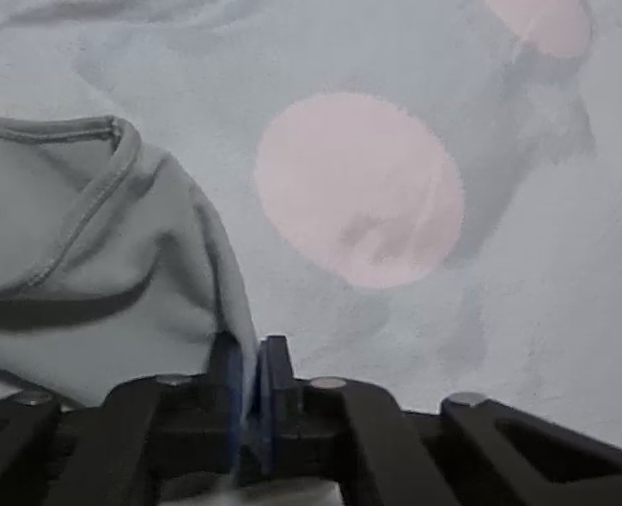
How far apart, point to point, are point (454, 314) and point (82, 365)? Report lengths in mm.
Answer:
116
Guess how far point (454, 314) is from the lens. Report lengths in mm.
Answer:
202
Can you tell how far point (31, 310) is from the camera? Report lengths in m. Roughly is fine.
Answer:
0.14
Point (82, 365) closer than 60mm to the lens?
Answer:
No.
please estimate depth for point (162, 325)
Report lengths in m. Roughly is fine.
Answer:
0.15
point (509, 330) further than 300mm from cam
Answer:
No.
